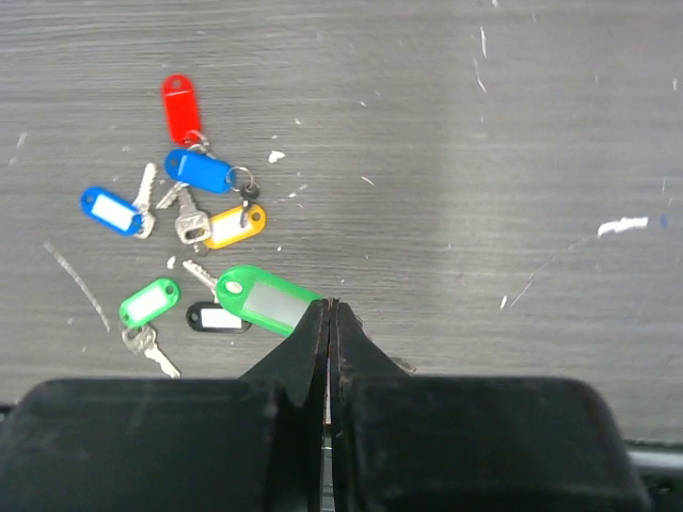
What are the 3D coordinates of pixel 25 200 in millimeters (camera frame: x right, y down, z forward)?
(-225, -44, 300)

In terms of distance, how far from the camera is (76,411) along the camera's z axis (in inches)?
1.30

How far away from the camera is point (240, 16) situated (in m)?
0.274

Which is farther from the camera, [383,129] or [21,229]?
[21,229]

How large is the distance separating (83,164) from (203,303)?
13.0cm

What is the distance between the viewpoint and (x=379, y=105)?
0.902ft

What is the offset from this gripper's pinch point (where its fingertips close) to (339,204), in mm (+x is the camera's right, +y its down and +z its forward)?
(5, -56, 135)

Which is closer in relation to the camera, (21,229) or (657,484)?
(657,484)

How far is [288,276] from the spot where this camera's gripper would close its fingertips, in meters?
0.147

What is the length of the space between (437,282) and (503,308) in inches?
1.92

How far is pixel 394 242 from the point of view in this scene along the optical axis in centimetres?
28.5

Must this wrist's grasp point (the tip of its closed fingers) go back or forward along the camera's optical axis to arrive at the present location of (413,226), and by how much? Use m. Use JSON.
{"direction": "forward", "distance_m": 0.133}

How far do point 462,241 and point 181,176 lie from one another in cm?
19.4

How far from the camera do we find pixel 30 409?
3.3 cm

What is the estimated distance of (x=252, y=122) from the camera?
11.10 inches

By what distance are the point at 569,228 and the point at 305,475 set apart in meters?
0.270

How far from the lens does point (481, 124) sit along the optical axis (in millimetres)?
272

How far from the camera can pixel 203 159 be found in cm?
28.0

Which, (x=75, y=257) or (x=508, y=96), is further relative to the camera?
(x=75, y=257)

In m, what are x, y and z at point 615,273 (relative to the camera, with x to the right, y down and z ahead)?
(0.186, 0.009, 0.277)

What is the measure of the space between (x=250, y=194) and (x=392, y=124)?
0.347 feet

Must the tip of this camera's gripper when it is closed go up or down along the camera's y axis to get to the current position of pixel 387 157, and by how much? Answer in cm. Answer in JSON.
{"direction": "up", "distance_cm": 8.7}

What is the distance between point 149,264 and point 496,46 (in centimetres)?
27.6

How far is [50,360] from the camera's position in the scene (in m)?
0.314

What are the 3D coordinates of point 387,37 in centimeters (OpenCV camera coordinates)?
(3.4, -14.4, 26.9)
